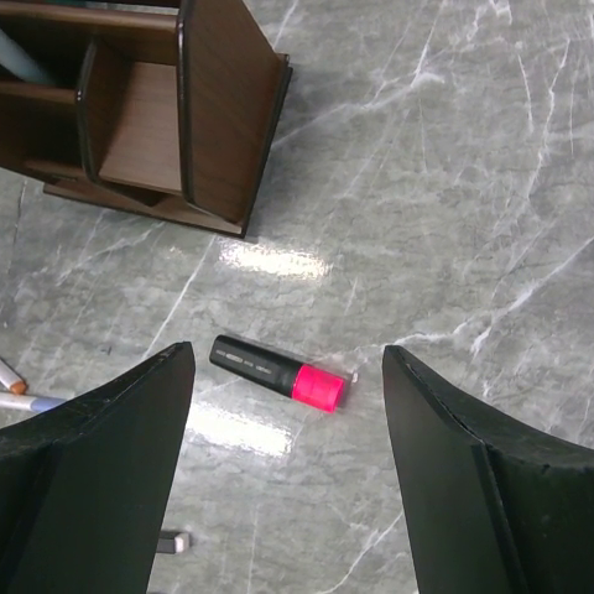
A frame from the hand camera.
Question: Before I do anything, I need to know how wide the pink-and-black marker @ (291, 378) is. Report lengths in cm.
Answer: Around 2.6 cm across.

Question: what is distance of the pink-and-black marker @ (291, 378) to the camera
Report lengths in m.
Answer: I'd say 0.355 m.

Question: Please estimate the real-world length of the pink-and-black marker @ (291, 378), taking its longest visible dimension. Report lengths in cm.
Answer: 10.5 cm, roughly.

